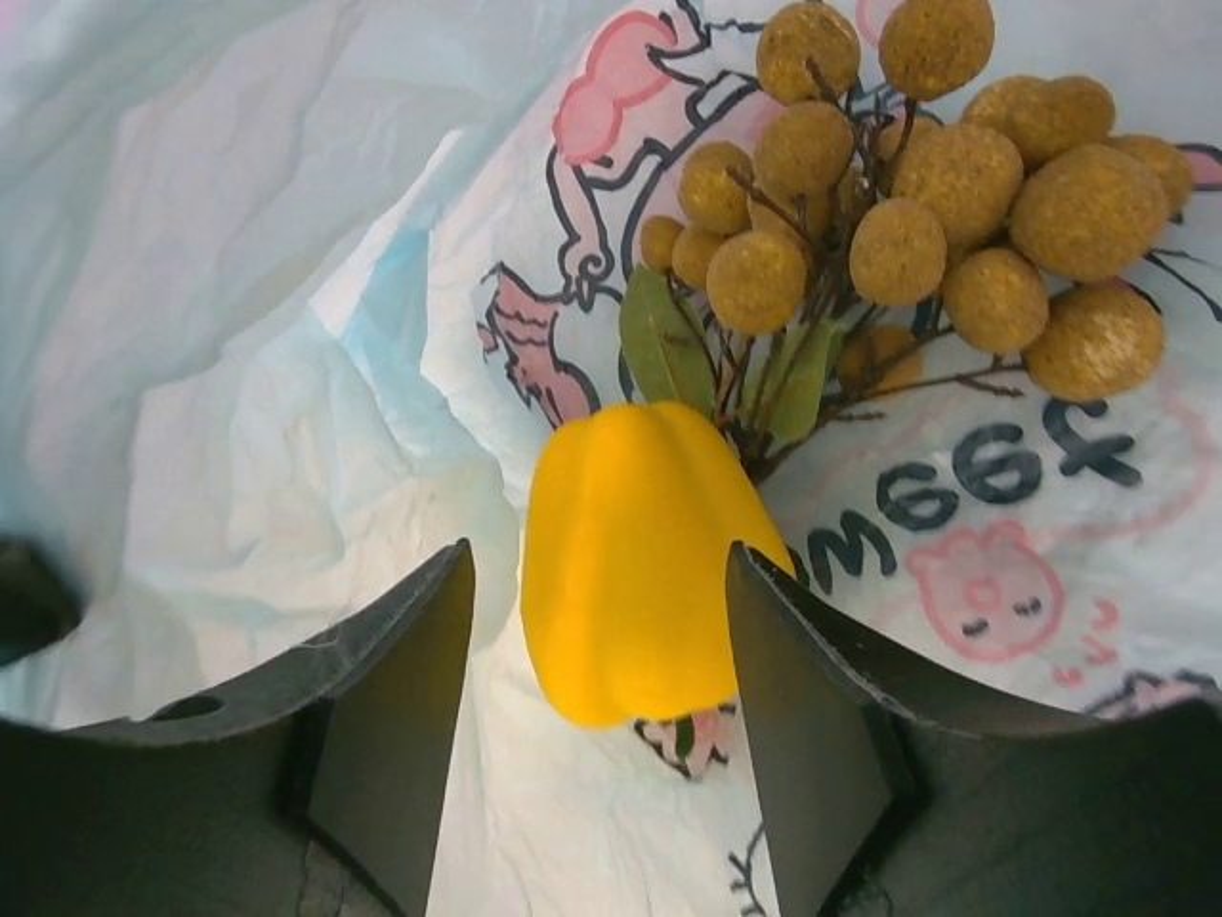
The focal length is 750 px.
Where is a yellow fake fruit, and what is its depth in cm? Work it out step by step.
Pixel: (642, 497)
Opposite edges: (631, 405), (674, 718)
Apparent size = √((674 - 631)² + (718 - 405)²) = 316 px
Real size ≈ 8.4 cm
Depth = focal length · real size / apparent size = 750 · 8.4 / 316 = 19.9 cm
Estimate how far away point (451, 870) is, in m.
0.32
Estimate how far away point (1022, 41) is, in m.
0.22
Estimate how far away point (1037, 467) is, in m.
0.20
